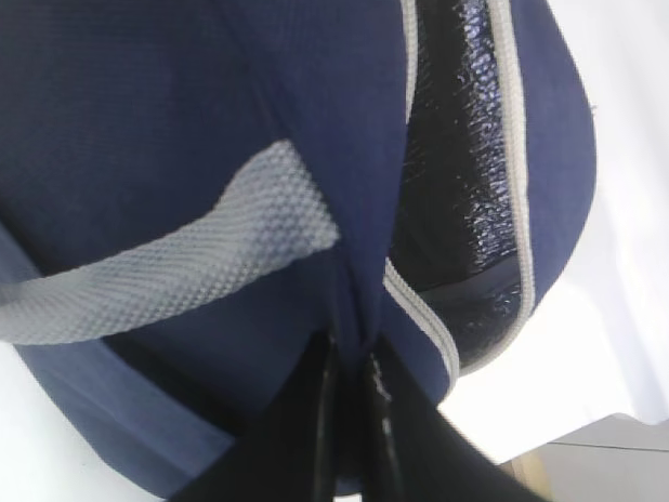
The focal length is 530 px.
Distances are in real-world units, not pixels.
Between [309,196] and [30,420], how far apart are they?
17.2cm

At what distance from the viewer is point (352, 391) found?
0.322ft

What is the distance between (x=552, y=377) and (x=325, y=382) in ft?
0.978

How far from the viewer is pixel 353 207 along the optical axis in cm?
9.8

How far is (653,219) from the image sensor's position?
1.475 feet

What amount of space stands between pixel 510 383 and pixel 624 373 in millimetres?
118

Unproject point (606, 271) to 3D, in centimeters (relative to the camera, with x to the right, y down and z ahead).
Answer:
(20.5, 1.5, 40.1)

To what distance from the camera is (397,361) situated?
10.1cm

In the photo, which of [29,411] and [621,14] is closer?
[29,411]

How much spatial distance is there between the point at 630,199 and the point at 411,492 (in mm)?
445

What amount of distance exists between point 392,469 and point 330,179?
5.0 centimetres

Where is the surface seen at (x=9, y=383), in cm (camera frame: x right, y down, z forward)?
(-12.2, 5.0, 20.5)

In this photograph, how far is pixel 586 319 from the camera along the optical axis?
0.377 m

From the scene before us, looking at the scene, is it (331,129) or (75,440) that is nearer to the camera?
(331,129)

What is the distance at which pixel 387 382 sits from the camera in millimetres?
93

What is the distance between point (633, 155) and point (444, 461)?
46.3cm

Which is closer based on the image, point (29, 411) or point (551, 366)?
point (29, 411)

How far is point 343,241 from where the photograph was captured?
3.85 inches

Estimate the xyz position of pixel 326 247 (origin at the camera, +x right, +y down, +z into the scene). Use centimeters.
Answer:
(-0.1, -0.1, 9.8)

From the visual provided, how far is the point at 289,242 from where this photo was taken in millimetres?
99

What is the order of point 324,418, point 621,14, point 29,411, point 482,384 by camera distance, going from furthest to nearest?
1. point 621,14
2. point 482,384
3. point 29,411
4. point 324,418

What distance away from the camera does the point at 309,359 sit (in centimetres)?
10.4

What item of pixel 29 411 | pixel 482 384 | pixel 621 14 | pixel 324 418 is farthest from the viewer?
pixel 621 14
